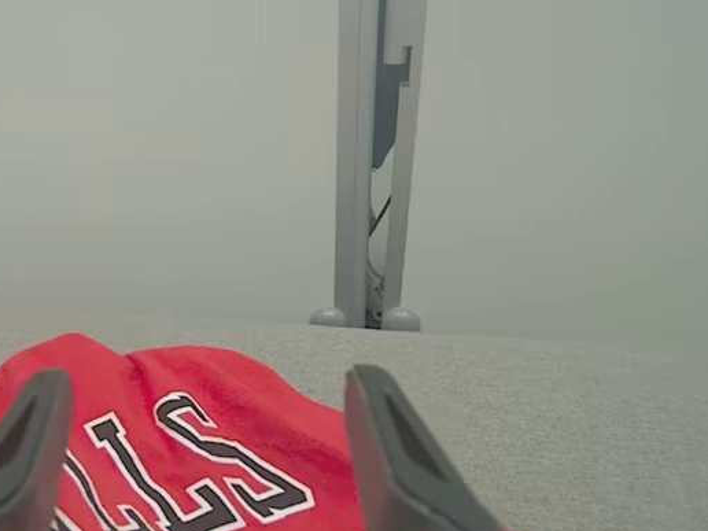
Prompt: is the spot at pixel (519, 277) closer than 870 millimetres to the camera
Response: Yes

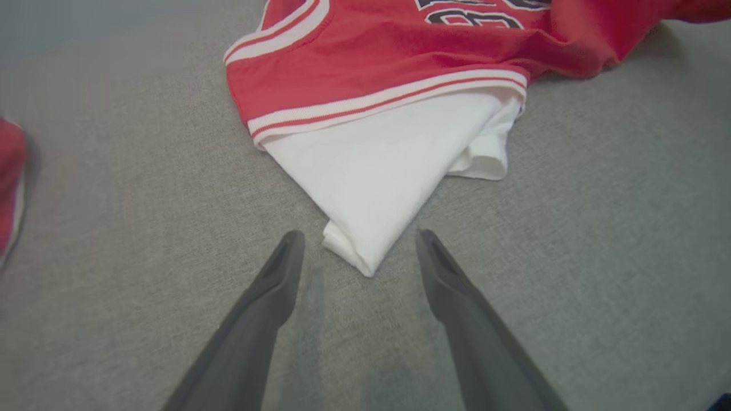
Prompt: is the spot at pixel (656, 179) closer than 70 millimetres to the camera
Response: No

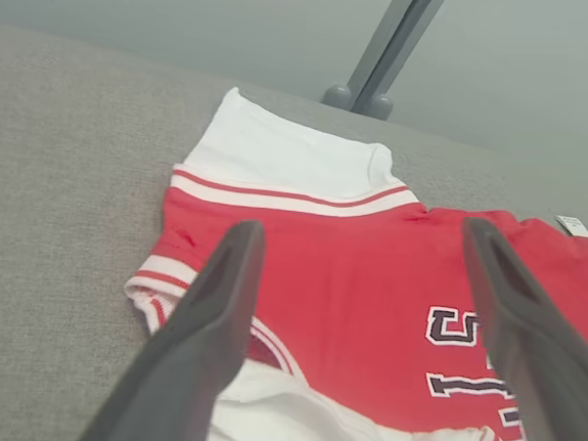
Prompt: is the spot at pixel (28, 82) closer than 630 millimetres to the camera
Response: Yes

